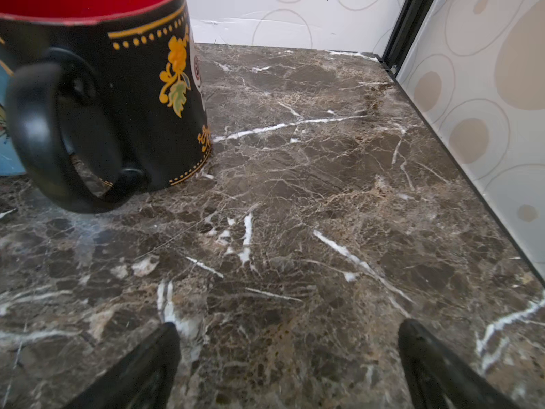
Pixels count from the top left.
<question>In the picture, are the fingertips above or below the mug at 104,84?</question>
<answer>Below.</answer>
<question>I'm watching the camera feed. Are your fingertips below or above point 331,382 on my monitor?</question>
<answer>Above.</answer>
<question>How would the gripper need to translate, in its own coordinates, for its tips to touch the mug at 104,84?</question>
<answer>Left by 9.3 centimeters, up by 8.5 centimeters, forward by 6.9 centimeters.</answer>
